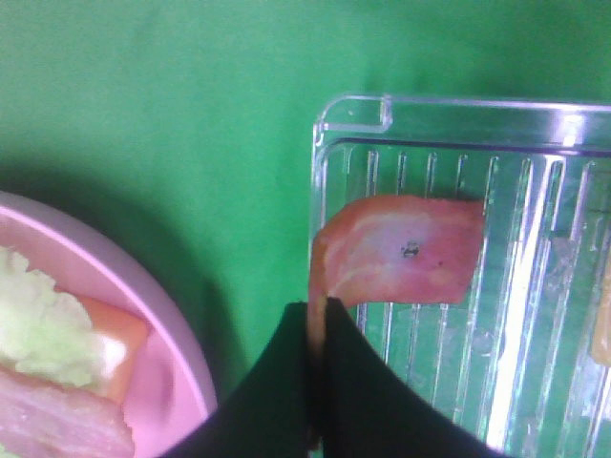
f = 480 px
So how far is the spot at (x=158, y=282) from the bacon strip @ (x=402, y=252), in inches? 4.3in
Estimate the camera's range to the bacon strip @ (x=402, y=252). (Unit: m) 0.182m
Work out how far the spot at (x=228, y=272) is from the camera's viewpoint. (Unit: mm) 209mm
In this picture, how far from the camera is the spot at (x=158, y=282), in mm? 214mm
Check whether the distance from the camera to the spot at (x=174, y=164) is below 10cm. no
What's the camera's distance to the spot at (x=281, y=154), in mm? 192mm
